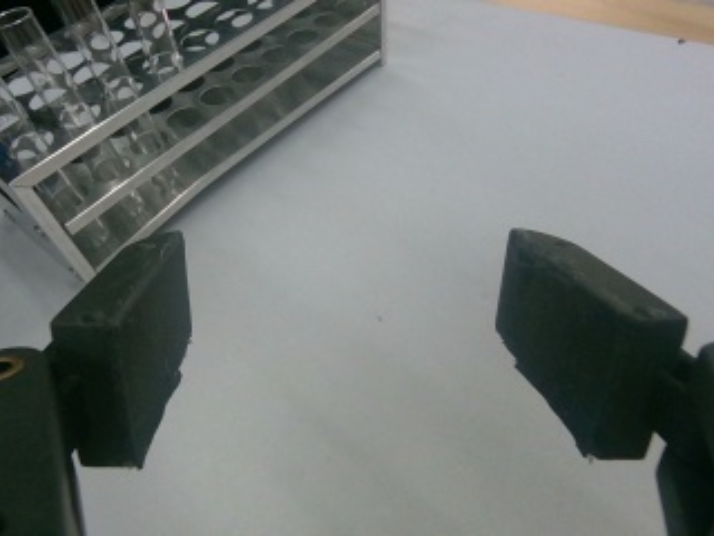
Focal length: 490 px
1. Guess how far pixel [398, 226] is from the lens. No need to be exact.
Approximately 24 cm.
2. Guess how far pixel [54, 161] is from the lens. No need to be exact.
Approximately 18 cm.
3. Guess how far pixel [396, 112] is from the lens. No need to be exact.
Approximately 30 cm.
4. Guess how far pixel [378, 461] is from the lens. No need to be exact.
Approximately 17 cm.
